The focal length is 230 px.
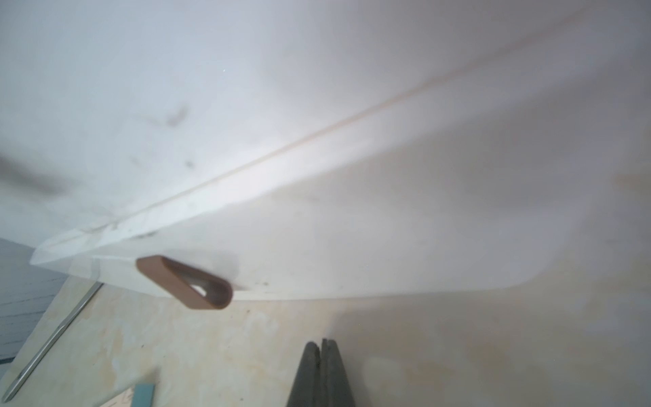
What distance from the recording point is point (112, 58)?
0.035 metres

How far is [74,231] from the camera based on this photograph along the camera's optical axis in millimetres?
79

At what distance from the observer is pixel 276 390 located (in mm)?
102

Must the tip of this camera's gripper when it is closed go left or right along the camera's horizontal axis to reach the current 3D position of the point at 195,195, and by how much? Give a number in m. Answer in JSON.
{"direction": "left", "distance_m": 0.028}

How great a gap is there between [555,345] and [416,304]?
0.125 feet

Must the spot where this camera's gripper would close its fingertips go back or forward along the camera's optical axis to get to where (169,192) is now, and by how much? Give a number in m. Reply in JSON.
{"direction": "back", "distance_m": 0.044}

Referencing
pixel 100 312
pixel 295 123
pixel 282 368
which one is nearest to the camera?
pixel 295 123

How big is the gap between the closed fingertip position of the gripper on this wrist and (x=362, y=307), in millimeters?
22

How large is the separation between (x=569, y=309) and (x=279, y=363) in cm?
10.9

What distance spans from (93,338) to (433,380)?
30.1cm

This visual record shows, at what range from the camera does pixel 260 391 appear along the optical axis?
10.5cm

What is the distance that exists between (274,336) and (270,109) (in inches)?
4.27

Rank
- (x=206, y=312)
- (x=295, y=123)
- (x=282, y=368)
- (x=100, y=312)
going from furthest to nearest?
(x=100, y=312) → (x=206, y=312) → (x=282, y=368) → (x=295, y=123)

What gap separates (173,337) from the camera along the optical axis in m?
0.157

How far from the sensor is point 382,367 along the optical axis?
8.5 cm

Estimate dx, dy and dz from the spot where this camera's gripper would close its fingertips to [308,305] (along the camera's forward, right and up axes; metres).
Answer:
(0.018, -0.007, 0.007)

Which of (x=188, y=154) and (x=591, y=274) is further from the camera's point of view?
(x=591, y=274)

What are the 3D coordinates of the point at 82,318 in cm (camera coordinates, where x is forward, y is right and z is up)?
(25.3, -26.6, -11.0)

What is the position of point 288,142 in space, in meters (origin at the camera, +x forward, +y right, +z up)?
(0.040, -0.006, 0.011)

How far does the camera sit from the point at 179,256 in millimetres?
77

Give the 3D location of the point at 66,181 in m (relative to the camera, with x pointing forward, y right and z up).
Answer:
(0.054, -0.061, 0.007)

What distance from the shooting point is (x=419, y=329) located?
0.084m

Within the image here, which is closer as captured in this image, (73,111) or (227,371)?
(73,111)

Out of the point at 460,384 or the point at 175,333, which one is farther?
the point at 175,333

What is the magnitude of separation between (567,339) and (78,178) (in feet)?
0.439

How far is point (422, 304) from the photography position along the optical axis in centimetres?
8.7

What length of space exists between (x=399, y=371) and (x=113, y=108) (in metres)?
0.104
